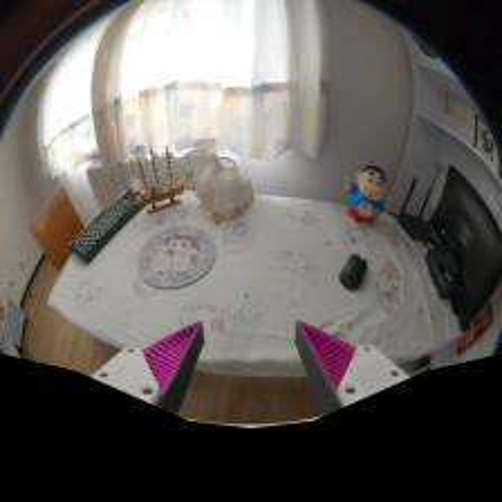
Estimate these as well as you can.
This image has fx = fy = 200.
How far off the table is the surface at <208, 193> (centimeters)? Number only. 7.4
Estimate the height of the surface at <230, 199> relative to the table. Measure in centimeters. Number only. 6.9
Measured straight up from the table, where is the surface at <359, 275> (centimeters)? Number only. 2.2
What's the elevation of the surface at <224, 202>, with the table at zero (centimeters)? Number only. 5.8
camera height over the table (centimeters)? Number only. 38.8
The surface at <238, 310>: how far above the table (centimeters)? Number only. 0.0
